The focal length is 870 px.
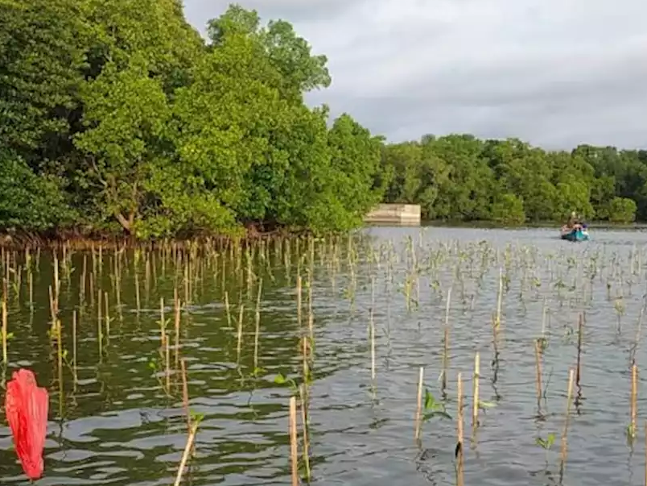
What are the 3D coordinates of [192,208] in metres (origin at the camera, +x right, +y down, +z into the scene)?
(-5.48, -1.44, 36.45)

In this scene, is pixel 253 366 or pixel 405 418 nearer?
pixel 405 418

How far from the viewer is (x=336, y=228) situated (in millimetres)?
54828

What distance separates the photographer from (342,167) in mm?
64611

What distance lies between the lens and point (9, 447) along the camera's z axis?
31.1ft

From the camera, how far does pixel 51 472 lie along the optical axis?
865cm

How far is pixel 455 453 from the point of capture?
31.9 ft

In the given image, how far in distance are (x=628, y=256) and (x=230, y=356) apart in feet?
107

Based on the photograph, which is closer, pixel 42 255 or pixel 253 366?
pixel 253 366

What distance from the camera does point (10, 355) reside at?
1471 centimetres

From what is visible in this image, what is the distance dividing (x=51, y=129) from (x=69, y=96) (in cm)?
157

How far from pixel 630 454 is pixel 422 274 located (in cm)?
2171

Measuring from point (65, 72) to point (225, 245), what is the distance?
12.7m

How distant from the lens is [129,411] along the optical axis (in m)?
11.2

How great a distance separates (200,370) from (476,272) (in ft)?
66.6

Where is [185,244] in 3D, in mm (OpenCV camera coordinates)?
(-6251, 76, 39338)

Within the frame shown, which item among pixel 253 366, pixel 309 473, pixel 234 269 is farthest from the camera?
pixel 234 269

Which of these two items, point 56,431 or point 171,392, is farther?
point 171,392

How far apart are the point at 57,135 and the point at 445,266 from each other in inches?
697

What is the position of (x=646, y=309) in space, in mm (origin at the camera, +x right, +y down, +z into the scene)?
(8374, 1721, 22890)

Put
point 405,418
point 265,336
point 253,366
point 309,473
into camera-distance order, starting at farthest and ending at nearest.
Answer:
point 265,336 > point 253,366 > point 405,418 > point 309,473

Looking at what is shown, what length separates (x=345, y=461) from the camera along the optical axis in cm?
936

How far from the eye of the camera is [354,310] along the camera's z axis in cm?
2189
